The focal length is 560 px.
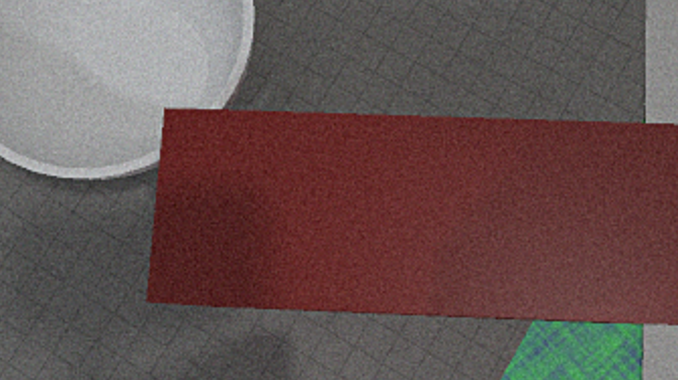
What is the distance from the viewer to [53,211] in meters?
0.202

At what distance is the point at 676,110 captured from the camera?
0.199 metres

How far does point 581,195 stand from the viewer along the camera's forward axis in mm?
130

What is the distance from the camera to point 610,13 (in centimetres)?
20.9

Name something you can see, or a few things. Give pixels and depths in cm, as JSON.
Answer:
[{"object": "block", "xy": [430, 217], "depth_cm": 13.0}, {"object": "bowl", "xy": [94, 27], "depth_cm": 21.3}]

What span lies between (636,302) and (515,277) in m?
0.028

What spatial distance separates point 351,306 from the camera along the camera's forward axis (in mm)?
126

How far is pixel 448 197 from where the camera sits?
0.430 feet

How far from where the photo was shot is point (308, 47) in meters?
0.212

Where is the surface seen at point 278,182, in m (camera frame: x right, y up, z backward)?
(-0.014, 0.001, -0.134)

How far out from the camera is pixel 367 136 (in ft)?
0.444

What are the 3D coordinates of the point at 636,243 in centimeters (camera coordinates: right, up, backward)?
(6.9, -1.3, -12.6)
